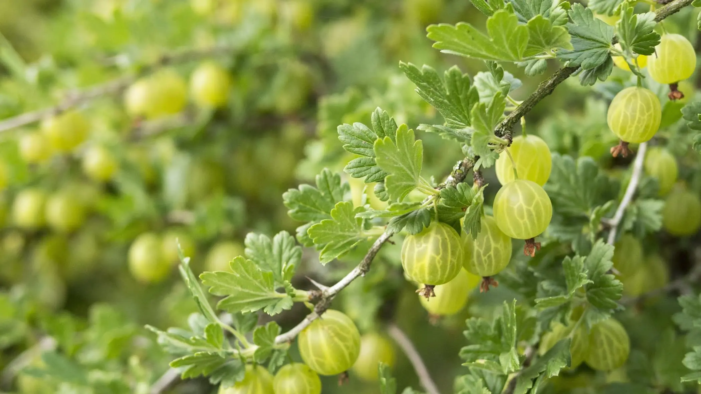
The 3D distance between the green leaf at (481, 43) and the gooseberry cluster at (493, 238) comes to 2.3 inches.
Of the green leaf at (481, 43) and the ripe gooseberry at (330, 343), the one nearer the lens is the green leaf.
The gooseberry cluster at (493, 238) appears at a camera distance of 8.5 inches.
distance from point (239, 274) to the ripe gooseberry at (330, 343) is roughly 1.3 inches
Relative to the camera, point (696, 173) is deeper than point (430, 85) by 4.0 inches.
